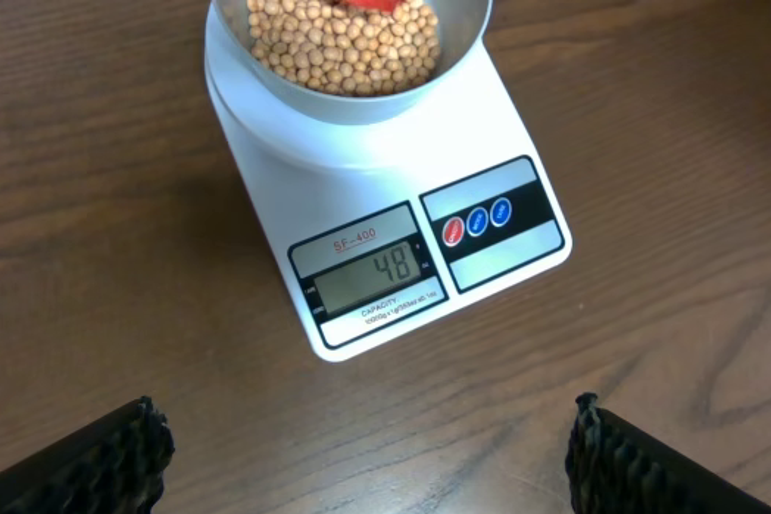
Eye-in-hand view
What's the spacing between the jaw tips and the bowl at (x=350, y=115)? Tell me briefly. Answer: Distance from the fingertips to the bowl: 5.8 inches.
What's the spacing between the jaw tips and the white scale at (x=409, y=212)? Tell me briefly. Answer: Distance from the fingertips to the white scale: 6.5 inches.
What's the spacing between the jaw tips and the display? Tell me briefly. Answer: Distance from the fingertips to the display: 5.9 inches.
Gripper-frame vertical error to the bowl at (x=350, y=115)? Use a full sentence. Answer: The gripper should go 1.6 inches up.
